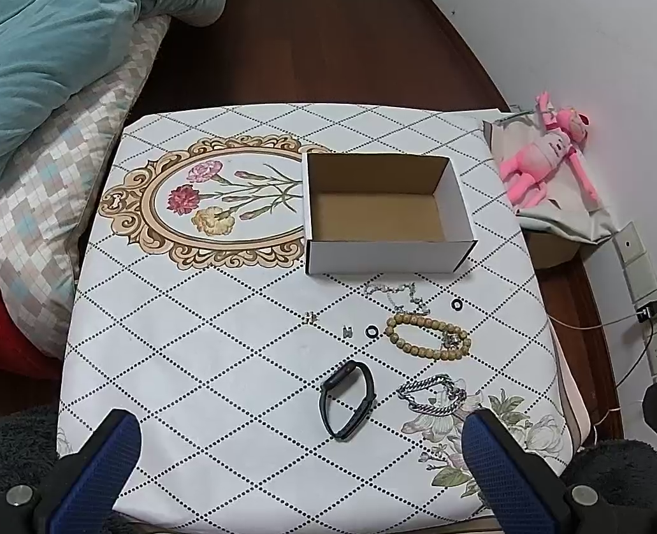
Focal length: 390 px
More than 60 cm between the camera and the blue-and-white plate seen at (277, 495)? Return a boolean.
No blue-and-white plate in view
closer one? point (343, 85) / point (319, 234)
Point (319, 234)
how far apart point (60, 450) and the pink plush toy seen at (548, 151)
Answer in centimetres. A rough figure will do.
110 cm
Find a white diamond-patterned table. Give the pixel, then the depth in centimetres.
(199, 375), 37 cm
Report the point-to-point distance between point (34, 332) and point (570, 121). Answer in centimetres. A rough figure will do.
117 cm
